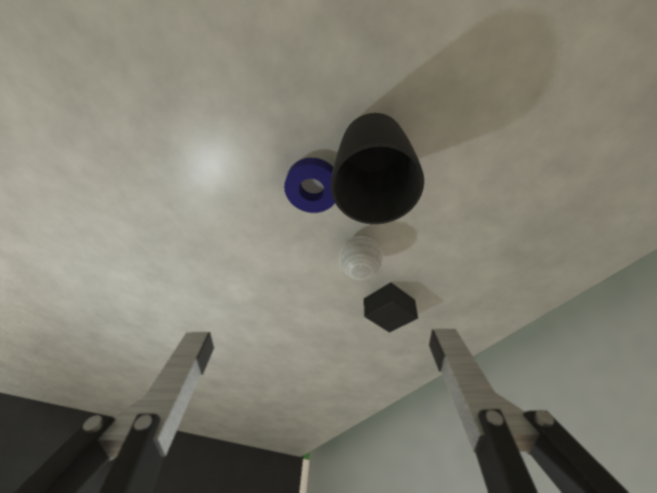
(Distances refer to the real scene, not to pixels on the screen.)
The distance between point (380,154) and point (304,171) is 9.1 cm.
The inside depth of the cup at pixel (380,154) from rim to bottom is 9.2 cm.
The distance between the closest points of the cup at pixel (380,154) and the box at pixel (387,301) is 19.7 cm.
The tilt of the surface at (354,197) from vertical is 3°.
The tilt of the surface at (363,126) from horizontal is 85°.
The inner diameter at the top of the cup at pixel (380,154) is 7.9 cm.
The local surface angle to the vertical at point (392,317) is 90°.
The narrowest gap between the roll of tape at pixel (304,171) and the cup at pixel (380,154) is 1.6 cm.
